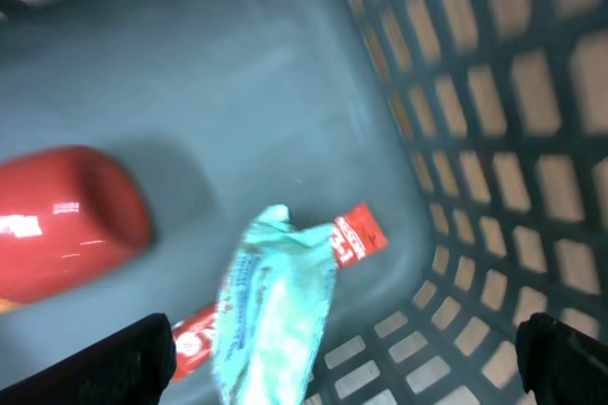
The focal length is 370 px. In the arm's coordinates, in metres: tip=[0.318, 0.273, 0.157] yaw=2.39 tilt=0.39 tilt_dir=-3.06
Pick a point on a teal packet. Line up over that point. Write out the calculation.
Teal packet: at (278, 282)
Where the gripper would land: (304, 246)
Error right in the image ≈ -0.013 m
Error up in the image ≈ -0.014 m
Image right, in the arm's axes = (cos(yaw), sin(yaw)) = (cos(2.39), sin(2.39)) = (-0.731, 0.683)
Image up, in the arm's axes = (-sin(yaw), cos(yaw)) = (-0.683, -0.731)
Move = error right × image right + error up × image up = -0.013 × (-0.731, 0.683) + (-0.014) × (-0.683, -0.731) = (0.019, 0.001) m
Goal = tip + move = (0.318, 0.273) + (0.019, 0.001) = (0.337, 0.274) m
Length of the move = √(0.019² + 0.001²) = 0.019 m
Lined up before the move (within 0.02 m)? 0.019 < 0.02, so yes
